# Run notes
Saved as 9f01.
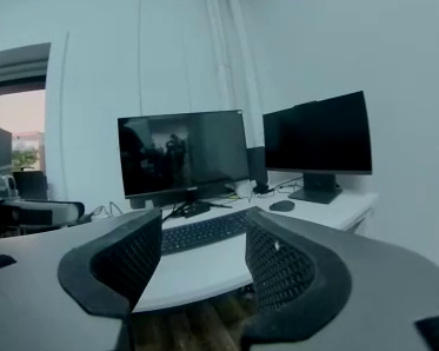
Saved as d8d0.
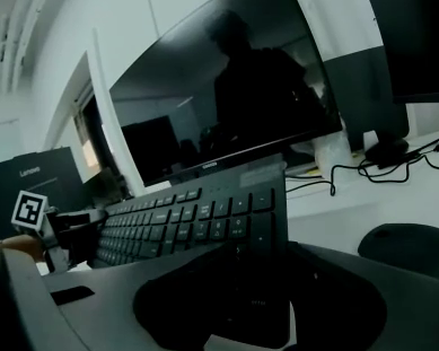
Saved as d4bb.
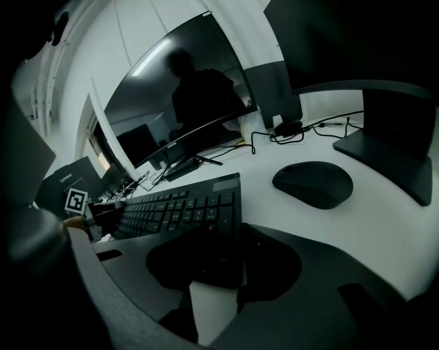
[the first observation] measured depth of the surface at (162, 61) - 92.1 cm
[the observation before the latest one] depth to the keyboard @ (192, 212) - 13.9 cm
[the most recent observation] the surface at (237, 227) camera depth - 9.8 cm
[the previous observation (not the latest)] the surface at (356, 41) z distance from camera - 29.5 cm
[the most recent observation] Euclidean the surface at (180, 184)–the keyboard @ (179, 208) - 20.3 cm
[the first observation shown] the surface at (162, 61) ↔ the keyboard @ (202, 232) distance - 98.9 cm
